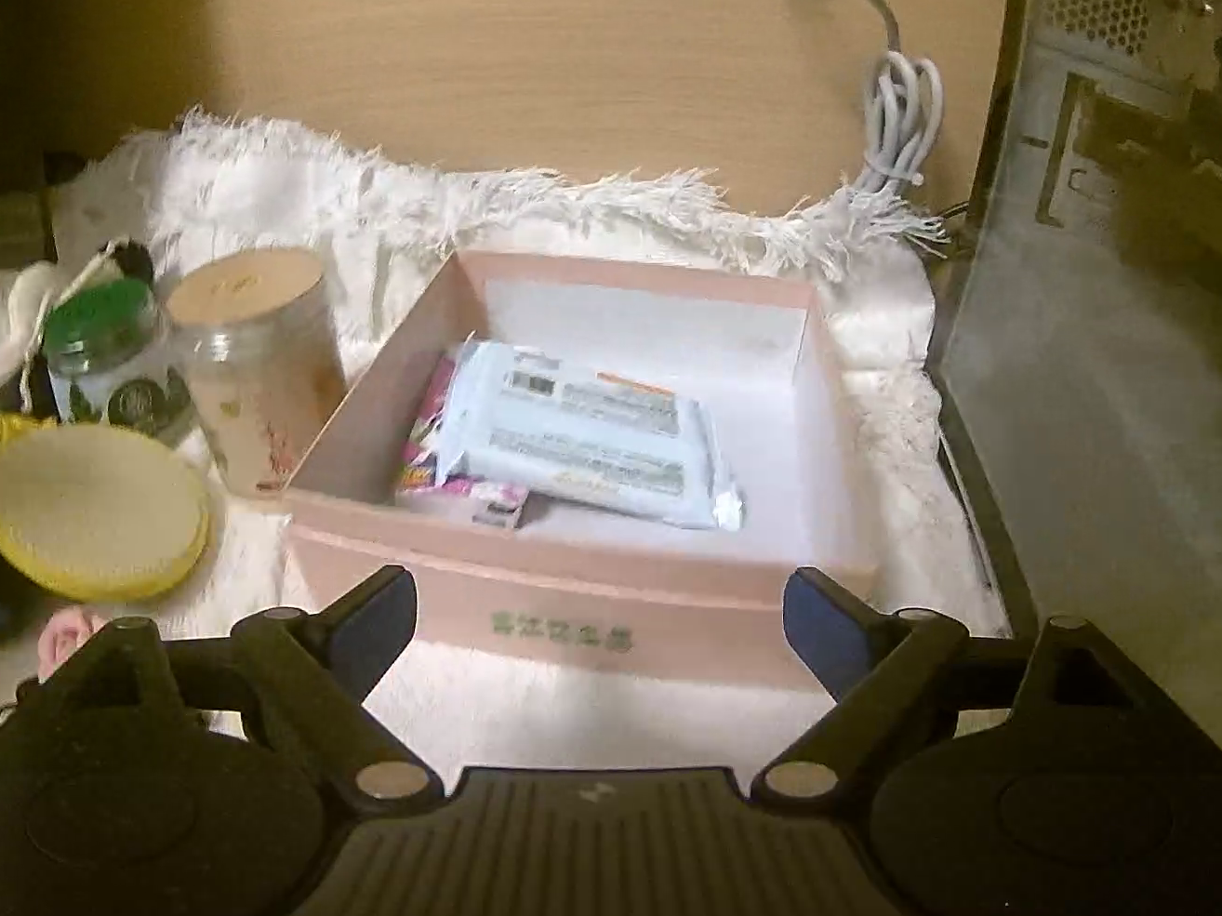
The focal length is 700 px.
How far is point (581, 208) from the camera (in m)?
0.39
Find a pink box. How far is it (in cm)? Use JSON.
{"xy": [589, 611], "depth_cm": 22.3}
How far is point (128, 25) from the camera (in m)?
0.36
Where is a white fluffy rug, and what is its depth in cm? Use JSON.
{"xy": [291, 203], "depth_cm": 38.1}
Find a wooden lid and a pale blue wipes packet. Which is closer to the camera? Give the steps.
Wooden lid: pixel (248, 286), depth: about 26.1 cm
Pale blue wipes packet: pixel (589, 425), depth: about 30.9 cm
Depths: 26.1 < 30.9
Closer to the camera: wooden lid
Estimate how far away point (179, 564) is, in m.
0.25
